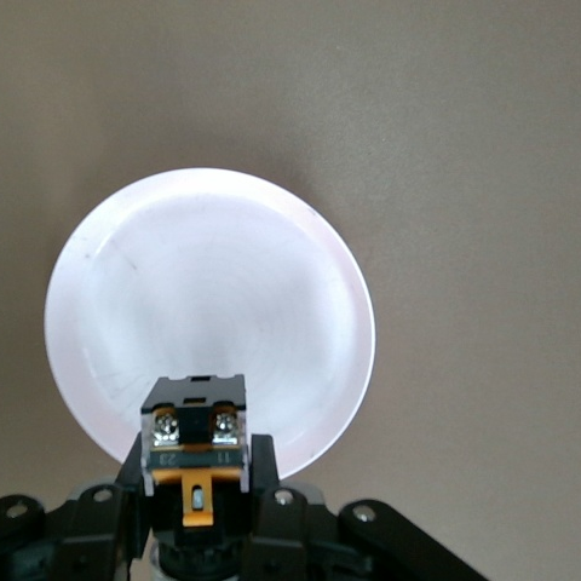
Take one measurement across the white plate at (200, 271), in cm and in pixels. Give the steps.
True size: about 18.5 cm
Opposite edges: (46, 303), (374, 334)
Size in pixels = sqrt((374 - 46)^2 + (334 - 303)^2) = 329 px
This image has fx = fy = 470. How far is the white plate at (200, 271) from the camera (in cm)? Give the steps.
Distance from the camera = focal length * true size / size in pixels = 470 * 18.5 / 329 = 26.4 cm
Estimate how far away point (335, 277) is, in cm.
25.1
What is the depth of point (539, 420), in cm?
26.2
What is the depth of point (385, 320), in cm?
26.2
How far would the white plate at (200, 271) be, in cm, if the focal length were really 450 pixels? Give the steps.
Distance from the camera = focal length * true size / size in pixels = 450 * 18.5 / 329 = 25.3 cm
